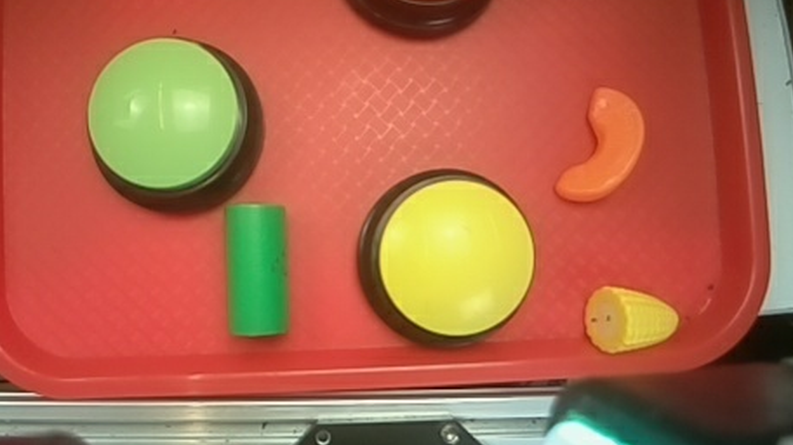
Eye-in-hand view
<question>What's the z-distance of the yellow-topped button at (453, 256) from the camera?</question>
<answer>260 mm.</answer>
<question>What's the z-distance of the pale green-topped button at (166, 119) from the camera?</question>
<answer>265 mm.</answer>
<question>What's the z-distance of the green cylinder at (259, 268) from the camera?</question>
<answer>273 mm.</answer>
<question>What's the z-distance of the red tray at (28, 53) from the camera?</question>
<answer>296 mm.</answer>
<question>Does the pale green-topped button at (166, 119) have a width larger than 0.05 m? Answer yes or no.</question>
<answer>Yes.</answer>
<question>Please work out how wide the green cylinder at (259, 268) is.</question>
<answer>27 mm.</answer>
